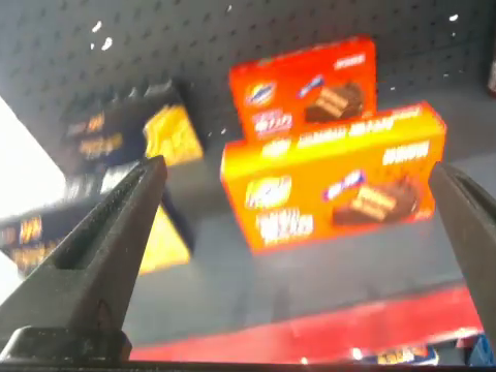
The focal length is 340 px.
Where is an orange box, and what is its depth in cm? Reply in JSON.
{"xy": [329, 182], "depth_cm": 27.3}
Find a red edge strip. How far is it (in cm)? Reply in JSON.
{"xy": [372, 327], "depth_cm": 26.5}
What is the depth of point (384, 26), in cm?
42.6
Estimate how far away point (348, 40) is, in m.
0.430
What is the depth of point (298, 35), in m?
0.423
